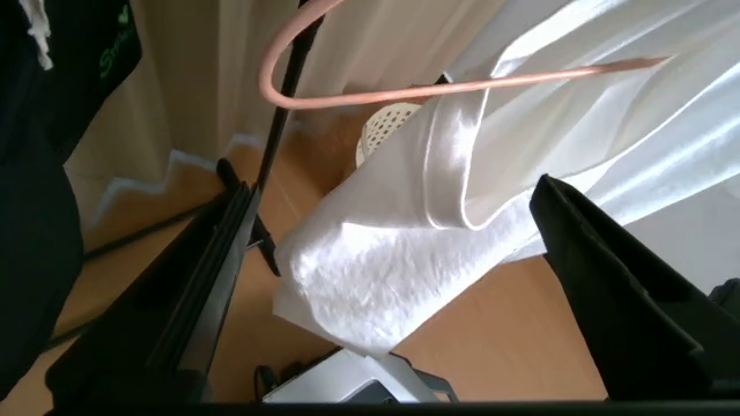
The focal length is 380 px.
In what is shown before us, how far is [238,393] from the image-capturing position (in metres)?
0.970

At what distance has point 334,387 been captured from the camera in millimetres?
836

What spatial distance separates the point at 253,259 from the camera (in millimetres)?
1118

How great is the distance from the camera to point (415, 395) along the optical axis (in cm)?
89.1

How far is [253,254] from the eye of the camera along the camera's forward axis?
1.125 meters

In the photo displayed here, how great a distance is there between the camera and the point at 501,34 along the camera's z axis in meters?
1.277
